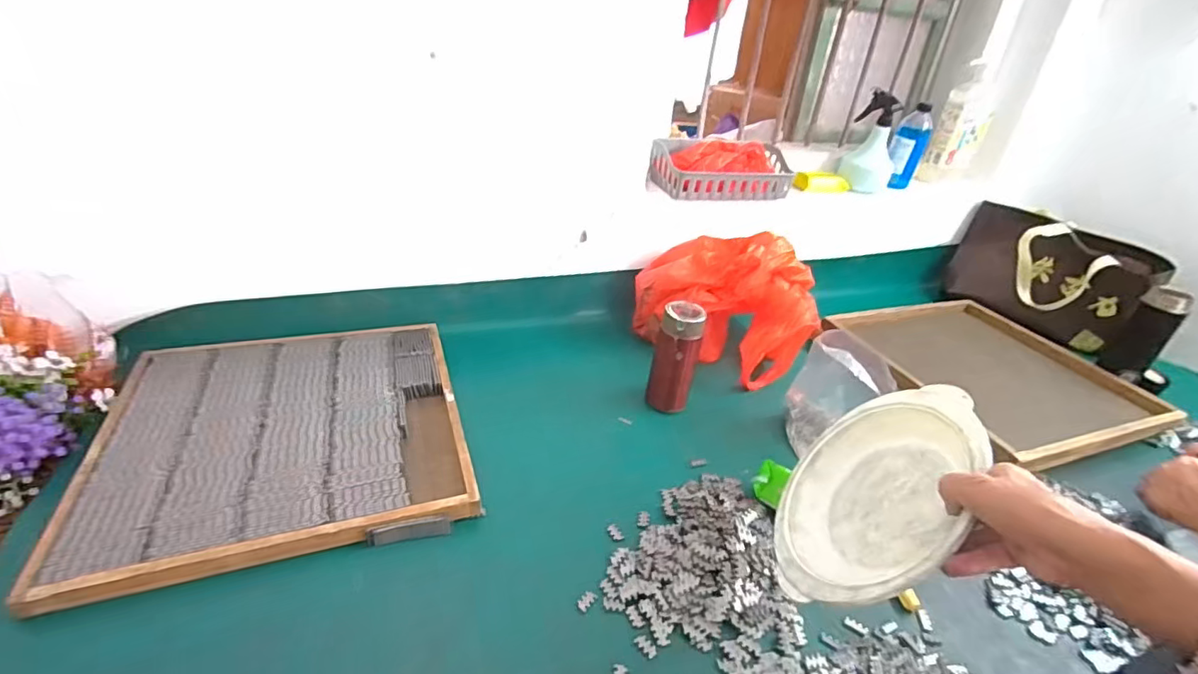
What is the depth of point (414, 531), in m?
0.579
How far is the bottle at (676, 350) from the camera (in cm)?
79.8
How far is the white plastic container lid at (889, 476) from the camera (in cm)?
51.2
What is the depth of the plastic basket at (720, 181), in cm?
103.9
